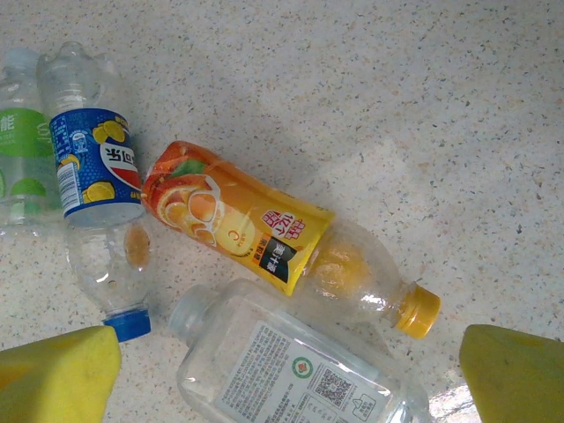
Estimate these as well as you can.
If I'm looking into the lens and want the blue-labelled bottle located at x=79, y=84 moved next to the orange-label bottle located at x=196, y=193, do I move it to my left or right?
Answer: left
Suppose the orange-label bottle located at x=196, y=193 stays put and the blue-labelled bottle located at x=79, y=84 gets nudged toward it. Seen from the camera, does the blue-labelled bottle located at x=79, y=84 slide right or left?
Answer: right
